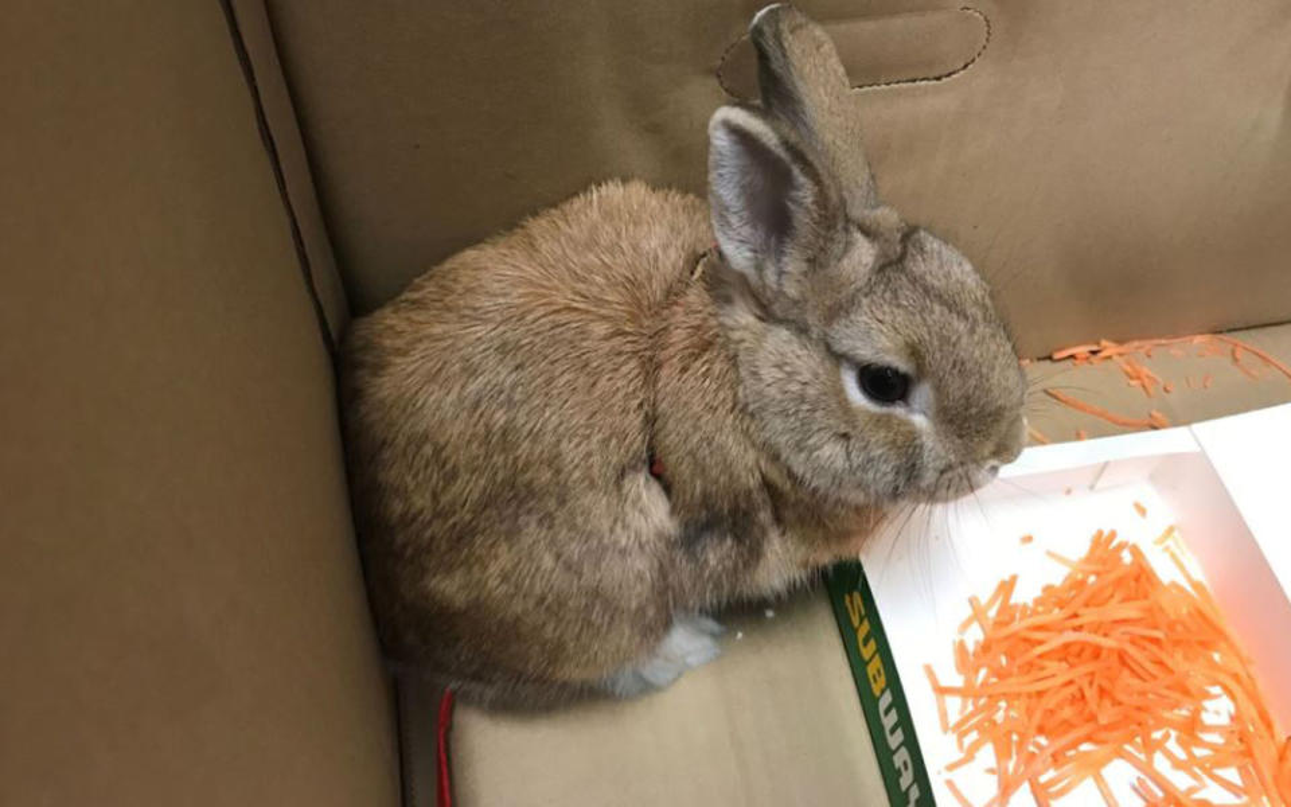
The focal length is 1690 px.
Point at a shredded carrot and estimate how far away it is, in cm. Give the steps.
Pixel: (1099, 410)
Edges: (1045, 393), (1155, 427)
Span in the image = sqrt((1155 - 1045)^2 + (427 - 393)^2) = 115 px
True span ≈ 4.0 cm
Distance = focal length * true span / span in the image = 1690 * 4.0 / 115 = 58.8 cm
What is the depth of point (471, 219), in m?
0.503
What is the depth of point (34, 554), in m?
0.304
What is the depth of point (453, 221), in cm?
50.2
